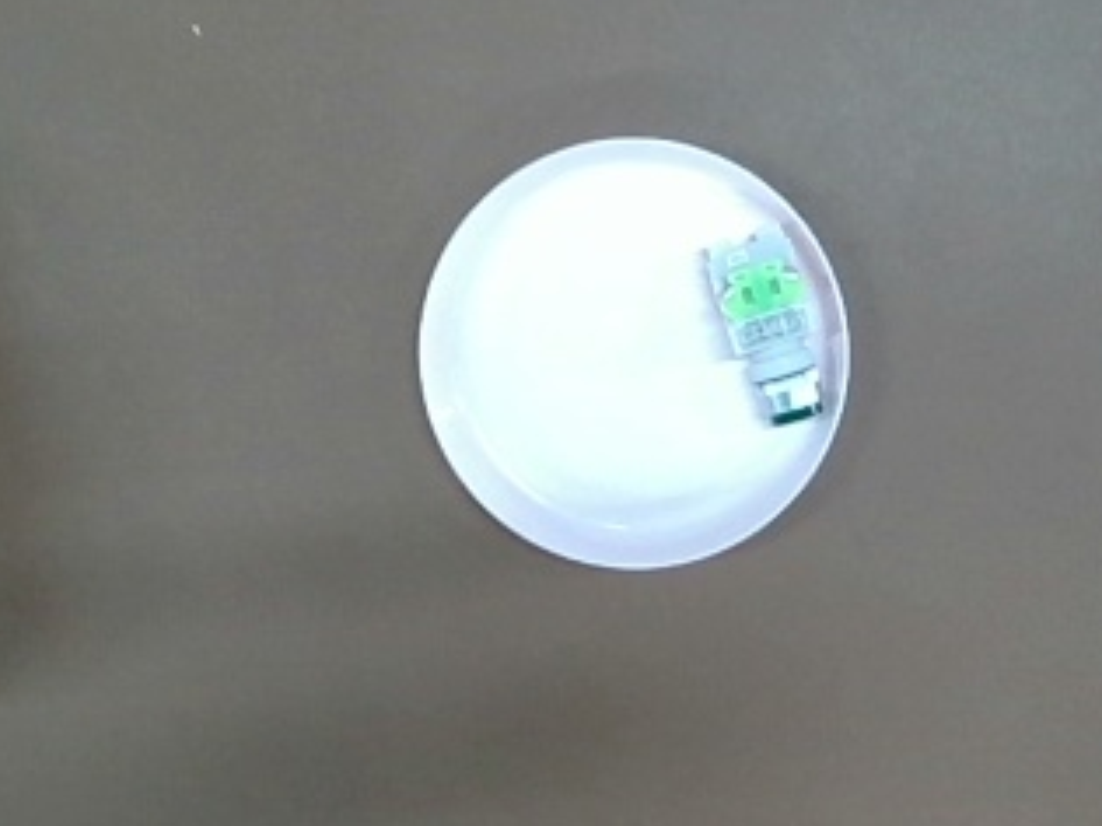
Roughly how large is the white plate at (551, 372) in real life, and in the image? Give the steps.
Physical size ≈ 18.5 cm
Opposite edges: (418, 355), (848, 355)
Apparent size = 848 − 418 = 430 px
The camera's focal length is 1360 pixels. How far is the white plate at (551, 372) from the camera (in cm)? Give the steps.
Distance = focal length × physical size ÷ apparent size = 1360 × 18.5 ÷ 430 = 58.5 cm
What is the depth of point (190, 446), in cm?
60.6
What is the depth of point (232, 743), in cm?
62.4
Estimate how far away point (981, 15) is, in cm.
57.5
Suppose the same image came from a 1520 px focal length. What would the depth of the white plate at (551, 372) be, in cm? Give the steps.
Distance = focal length × physical size ÷ apparent size = 1520 × 18.5 ÷ 430 = 65.4 cm
